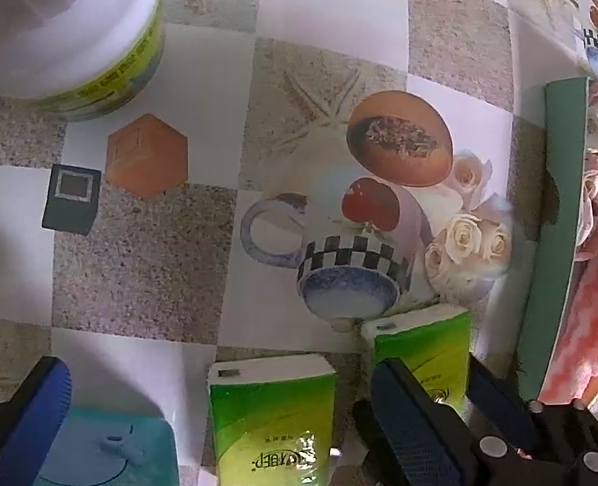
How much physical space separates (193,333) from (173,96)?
0.298 feet

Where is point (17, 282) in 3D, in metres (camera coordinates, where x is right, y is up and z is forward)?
(-0.106, -0.015, 0.129)

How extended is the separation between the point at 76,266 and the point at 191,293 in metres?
0.04

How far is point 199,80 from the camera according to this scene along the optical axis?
14.0cm

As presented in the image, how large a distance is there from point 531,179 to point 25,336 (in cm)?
25.0

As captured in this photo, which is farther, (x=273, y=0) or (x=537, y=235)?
(x=537, y=235)

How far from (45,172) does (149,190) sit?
0.134ft

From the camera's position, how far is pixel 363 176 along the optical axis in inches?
6.44

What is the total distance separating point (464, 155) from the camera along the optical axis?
6.96 inches

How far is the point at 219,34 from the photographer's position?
0.14 m

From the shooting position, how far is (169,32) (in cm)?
13.4

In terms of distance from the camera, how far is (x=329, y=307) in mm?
167

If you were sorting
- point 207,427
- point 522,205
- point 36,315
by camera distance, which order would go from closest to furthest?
point 36,315 < point 207,427 < point 522,205

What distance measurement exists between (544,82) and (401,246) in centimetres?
13.4

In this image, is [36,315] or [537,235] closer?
[36,315]

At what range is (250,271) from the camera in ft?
0.51

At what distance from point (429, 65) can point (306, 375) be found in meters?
0.14

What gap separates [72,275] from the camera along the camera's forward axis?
135 millimetres

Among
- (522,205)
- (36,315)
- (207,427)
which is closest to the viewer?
(36,315)

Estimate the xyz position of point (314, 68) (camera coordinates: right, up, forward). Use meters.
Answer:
(0.008, 0.068, 0.151)

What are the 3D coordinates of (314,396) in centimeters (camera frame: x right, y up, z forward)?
(0.7, -5.7, 14.5)

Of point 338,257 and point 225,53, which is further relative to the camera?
point 338,257

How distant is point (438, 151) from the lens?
172 mm
